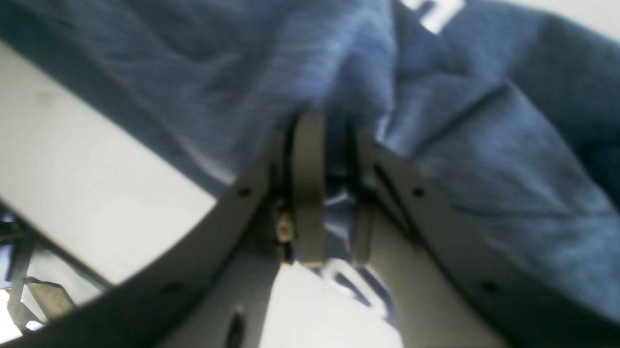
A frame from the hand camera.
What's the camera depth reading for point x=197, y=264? 6.5 cm
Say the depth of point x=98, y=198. 26.3 cm
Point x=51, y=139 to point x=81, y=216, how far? 6.4 cm
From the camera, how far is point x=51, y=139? 27.8 cm
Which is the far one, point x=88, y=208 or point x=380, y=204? point x=88, y=208
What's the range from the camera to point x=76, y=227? 27.4 cm
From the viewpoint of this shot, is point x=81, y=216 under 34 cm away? yes
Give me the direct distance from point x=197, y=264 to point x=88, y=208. 24.6 cm
